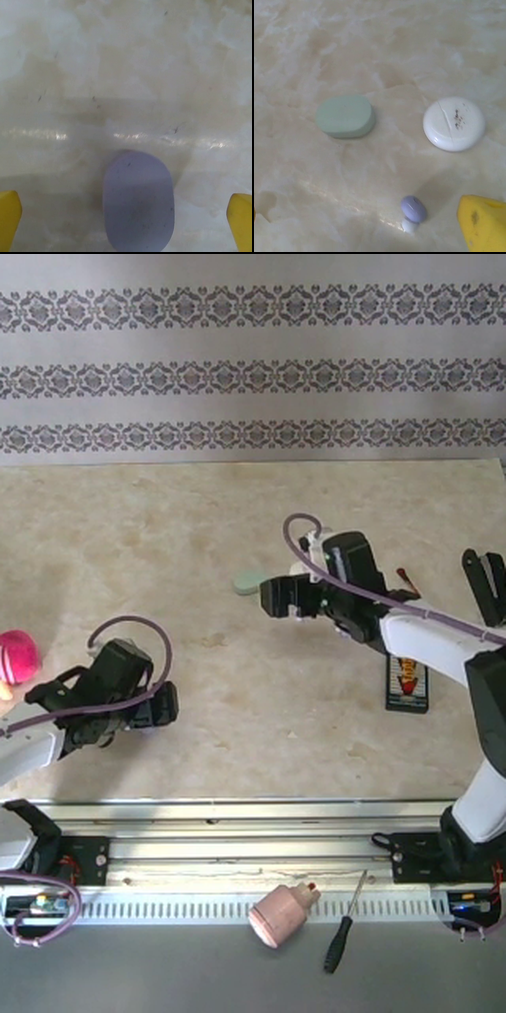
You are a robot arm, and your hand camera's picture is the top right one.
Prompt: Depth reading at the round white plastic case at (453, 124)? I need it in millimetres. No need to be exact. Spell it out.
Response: one hundred seventy millimetres

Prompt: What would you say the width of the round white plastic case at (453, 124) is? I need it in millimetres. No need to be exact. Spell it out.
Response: forty-eight millimetres

